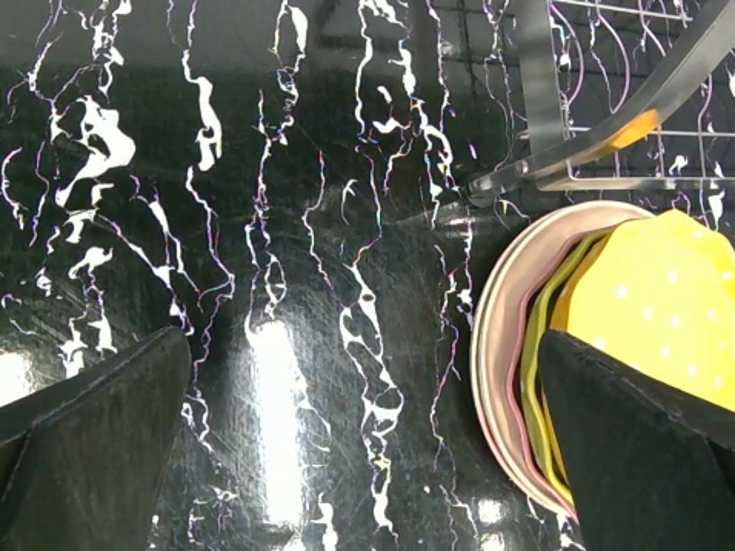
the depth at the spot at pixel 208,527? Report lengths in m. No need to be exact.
approx. 0.32 metres
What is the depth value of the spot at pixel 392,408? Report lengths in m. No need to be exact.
approx. 0.36 metres
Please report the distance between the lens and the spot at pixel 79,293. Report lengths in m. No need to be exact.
approx. 0.30 metres
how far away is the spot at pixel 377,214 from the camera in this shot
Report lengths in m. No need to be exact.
approx. 0.36 metres
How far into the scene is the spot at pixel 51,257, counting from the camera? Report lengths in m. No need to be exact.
approx. 0.30 metres
